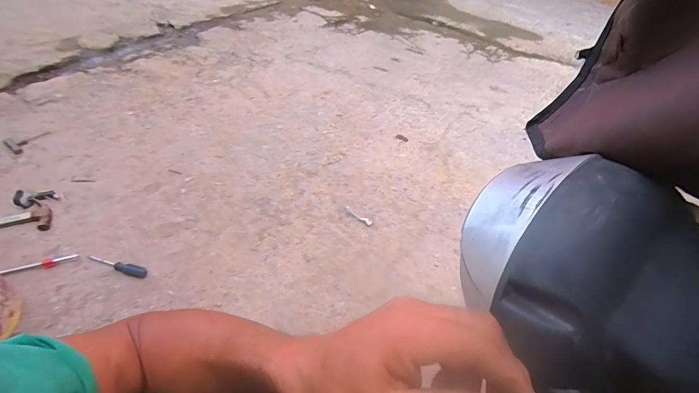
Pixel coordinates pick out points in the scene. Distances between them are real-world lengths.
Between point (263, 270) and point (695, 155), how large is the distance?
3.403 feet

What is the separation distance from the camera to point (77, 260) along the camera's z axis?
1.04 m

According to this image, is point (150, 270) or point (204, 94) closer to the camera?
point (150, 270)

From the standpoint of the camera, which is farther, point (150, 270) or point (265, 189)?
point (265, 189)

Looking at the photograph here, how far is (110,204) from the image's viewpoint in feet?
4.02

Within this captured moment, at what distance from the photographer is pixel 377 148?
1.64m

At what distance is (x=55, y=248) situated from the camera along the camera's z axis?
1.07 meters

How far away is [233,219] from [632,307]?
1170 mm

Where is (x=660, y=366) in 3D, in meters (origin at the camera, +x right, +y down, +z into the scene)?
(0.175, 0.096, 0.196)

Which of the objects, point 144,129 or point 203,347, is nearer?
point 203,347

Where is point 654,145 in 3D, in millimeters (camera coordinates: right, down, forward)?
(187, -31, 212)

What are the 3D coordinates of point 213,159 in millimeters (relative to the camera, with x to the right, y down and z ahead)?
(-571, -157, 1460)

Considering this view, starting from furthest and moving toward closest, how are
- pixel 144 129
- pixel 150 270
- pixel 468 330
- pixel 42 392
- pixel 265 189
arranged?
pixel 144 129, pixel 265 189, pixel 150 270, pixel 42 392, pixel 468 330

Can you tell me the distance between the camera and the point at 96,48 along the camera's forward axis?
2.27m

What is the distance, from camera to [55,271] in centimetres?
101.4

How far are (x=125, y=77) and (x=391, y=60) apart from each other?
5.330 feet

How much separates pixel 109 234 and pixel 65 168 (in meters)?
0.45

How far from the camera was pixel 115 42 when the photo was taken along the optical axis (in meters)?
2.31

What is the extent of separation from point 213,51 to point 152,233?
155.1 centimetres

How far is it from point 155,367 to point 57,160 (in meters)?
1.47

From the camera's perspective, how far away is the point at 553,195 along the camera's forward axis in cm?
22.6

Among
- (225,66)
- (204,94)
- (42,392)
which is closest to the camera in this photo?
(42,392)

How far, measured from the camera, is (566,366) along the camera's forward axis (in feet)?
0.69
